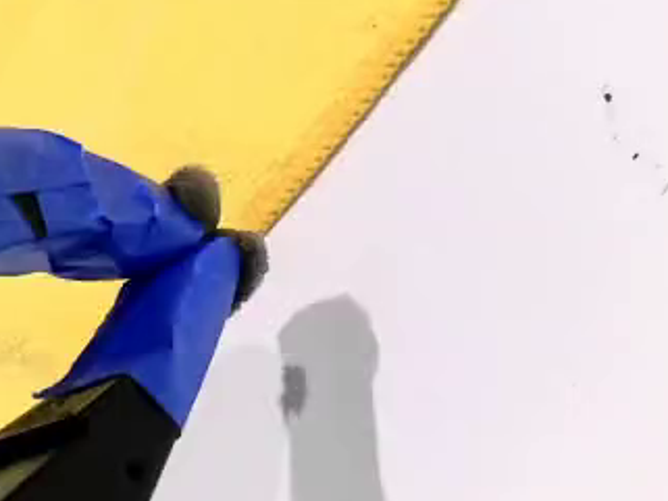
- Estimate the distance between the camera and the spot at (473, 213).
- Approx. 15 centimetres.
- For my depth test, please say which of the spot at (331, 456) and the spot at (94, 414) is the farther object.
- The spot at (331, 456).
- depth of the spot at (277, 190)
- Approx. 18 centimetres.
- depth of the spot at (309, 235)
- Approx. 18 centimetres.
